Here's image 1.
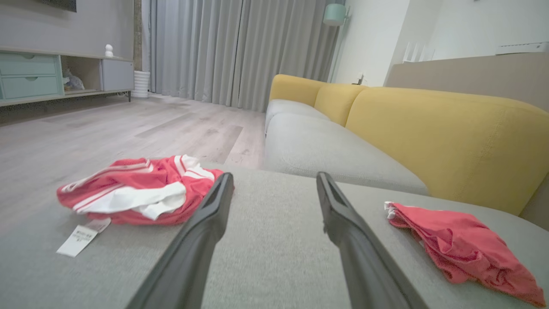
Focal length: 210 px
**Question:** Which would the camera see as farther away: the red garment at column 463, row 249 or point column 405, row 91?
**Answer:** point column 405, row 91

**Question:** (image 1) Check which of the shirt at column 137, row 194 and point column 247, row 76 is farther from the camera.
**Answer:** point column 247, row 76

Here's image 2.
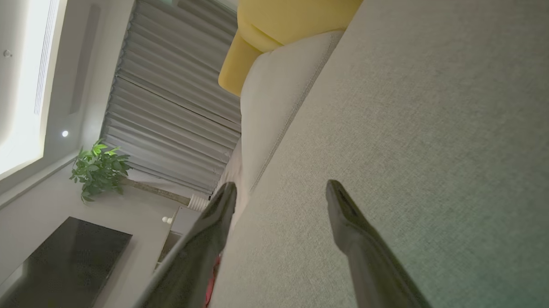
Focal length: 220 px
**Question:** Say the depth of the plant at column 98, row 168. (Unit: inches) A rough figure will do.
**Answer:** 117 inches

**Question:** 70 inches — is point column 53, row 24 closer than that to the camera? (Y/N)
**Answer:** N

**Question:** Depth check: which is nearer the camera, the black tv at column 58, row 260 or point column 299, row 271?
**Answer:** point column 299, row 271

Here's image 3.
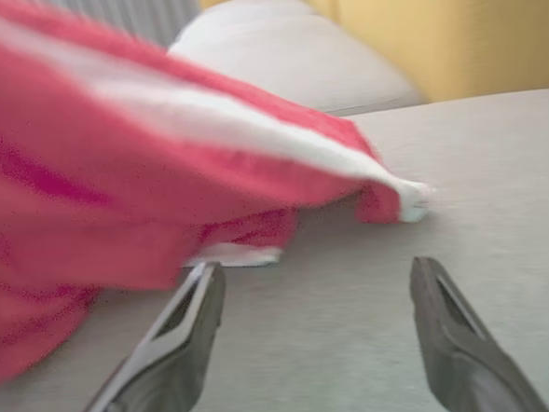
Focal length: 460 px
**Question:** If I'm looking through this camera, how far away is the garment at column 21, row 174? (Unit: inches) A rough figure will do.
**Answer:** 8 inches

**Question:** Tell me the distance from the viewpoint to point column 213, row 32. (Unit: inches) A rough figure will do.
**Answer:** 58 inches

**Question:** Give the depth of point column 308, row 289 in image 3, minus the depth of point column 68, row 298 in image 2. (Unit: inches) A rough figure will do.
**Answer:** -61 inches

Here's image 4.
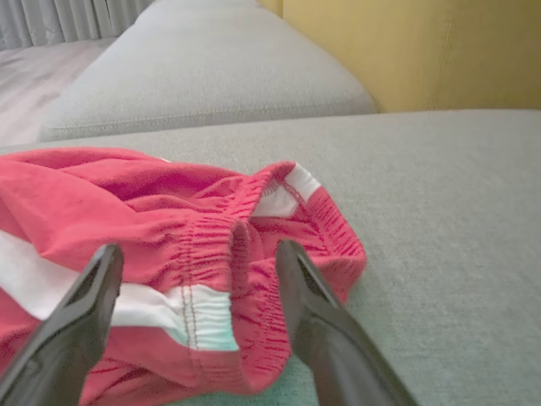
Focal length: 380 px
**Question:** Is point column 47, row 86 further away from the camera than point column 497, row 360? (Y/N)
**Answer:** Y

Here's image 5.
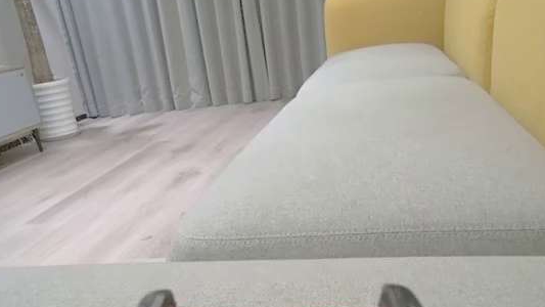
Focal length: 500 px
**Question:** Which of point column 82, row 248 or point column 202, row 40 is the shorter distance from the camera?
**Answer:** point column 82, row 248

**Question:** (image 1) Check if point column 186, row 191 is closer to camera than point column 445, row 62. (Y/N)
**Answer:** Y

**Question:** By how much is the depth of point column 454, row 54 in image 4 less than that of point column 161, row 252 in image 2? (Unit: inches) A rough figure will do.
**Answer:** 78 inches

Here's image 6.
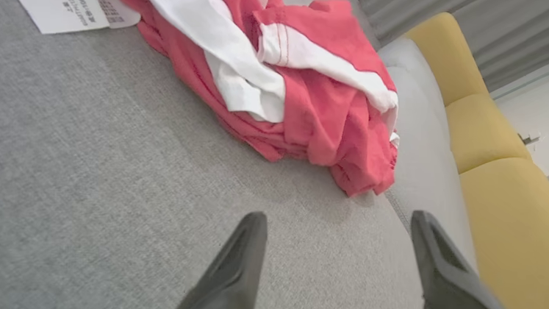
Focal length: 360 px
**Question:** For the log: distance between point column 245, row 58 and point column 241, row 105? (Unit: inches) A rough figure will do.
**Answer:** 1 inch

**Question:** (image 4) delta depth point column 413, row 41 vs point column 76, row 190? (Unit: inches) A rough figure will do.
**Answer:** 17 inches

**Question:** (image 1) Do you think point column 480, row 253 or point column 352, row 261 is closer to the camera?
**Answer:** point column 352, row 261

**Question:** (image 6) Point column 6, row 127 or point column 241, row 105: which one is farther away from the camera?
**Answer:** point column 241, row 105

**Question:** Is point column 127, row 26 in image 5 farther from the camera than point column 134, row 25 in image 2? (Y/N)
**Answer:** Y

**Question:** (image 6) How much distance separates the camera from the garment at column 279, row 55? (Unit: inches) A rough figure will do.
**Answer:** 8 inches

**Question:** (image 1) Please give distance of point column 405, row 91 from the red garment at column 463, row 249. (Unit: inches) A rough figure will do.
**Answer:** 44 inches

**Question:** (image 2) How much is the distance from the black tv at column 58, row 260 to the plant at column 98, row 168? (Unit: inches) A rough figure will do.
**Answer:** 51 inches

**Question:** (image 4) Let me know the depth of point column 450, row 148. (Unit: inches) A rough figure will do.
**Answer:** 14 inches

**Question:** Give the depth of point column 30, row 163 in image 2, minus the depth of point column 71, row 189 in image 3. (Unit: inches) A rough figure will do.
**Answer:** 98 inches

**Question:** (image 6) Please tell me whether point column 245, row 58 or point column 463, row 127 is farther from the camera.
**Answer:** point column 463, row 127

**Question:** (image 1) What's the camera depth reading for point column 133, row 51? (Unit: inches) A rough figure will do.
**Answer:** 111 inches

